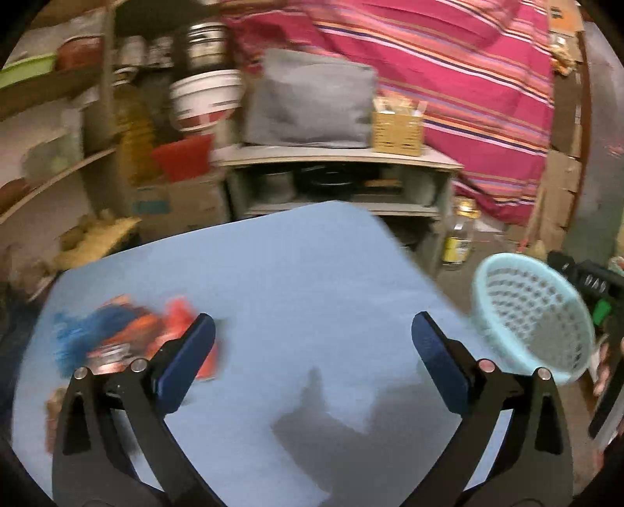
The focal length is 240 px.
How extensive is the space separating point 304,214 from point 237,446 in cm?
40.8

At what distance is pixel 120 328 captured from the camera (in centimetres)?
18.7

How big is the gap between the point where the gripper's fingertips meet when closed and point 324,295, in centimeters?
17.2

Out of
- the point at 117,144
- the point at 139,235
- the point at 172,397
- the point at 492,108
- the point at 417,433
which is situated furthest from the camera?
the point at 492,108

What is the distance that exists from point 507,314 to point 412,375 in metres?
0.327

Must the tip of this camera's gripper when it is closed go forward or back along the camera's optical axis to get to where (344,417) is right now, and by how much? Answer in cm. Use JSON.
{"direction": "forward", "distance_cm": 4.2}

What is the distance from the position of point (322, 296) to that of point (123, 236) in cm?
67.7

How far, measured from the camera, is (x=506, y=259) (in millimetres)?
311

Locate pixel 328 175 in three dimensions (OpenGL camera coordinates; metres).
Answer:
(0.056, 0.256, -0.819)

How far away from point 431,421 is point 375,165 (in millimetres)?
895

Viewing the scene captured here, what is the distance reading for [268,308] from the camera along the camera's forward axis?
28.5cm

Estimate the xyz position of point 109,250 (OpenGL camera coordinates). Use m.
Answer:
(-0.592, -0.008, -0.519)

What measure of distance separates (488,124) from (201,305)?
4.404 feet

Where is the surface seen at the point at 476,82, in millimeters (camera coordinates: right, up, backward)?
(777, 785, -726)

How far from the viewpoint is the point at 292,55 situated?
628mm

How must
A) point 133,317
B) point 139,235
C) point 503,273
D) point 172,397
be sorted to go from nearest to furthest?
1. point 172,397
2. point 133,317
3. point 503,273
4. point 139,235

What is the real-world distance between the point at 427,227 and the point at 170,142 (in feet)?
3.751

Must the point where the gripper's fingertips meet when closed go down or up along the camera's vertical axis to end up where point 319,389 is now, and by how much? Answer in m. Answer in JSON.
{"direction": "down", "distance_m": 0.097}

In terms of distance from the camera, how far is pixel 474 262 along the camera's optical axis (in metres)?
1.085

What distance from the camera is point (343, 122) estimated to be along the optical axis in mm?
689

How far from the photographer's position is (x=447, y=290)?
93.9 centimetres

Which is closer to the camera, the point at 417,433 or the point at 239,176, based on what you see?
the point at 417,433

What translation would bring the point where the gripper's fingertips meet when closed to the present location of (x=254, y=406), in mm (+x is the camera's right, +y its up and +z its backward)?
(-53, -111, -52)

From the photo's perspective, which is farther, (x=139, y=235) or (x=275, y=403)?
(x=139, y=235)

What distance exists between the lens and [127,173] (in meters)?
0.605

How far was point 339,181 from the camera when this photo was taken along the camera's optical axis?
2.608ft
